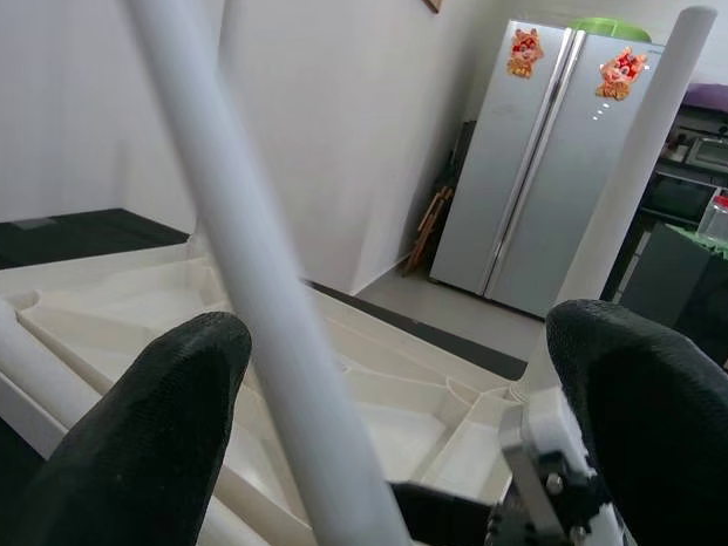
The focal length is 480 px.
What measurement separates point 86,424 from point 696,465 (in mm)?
81

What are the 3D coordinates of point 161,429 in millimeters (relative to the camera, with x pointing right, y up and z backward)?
(-28, -22, -67)

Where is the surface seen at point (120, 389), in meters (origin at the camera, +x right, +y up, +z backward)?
(-0.035, -0.017, -0.069)

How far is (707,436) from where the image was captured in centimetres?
6.1

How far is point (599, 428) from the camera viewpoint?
0.264ft

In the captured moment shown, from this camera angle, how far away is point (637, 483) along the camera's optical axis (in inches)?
2.84

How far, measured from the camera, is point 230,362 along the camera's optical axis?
8.7 cm

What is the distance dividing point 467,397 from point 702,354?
0.410 metres

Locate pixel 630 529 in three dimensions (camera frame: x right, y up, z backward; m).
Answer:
(0.042, -0.040, -0.074)

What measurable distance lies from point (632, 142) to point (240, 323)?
37.0cm

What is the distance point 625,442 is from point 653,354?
0.015 m

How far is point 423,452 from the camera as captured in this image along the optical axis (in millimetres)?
391

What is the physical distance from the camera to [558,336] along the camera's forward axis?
0.096 metres

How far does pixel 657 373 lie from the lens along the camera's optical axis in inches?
2.72

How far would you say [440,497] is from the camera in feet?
0.751

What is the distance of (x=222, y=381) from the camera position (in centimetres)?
8.3
